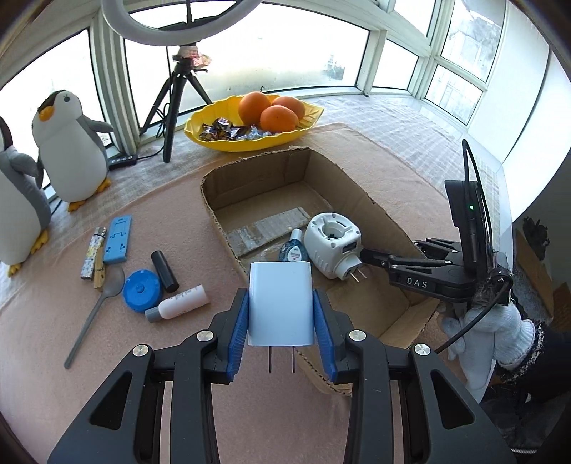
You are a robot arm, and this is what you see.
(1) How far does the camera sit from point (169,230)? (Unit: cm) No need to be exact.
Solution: 26 cm
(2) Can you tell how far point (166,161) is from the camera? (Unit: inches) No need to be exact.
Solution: 14 in
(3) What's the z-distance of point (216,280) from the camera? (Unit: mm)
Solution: 233 mm
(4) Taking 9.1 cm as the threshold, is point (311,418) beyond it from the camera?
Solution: Yes
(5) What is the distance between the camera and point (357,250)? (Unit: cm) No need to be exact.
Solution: 22 cm
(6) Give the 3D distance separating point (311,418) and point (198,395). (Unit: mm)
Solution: 175 mm
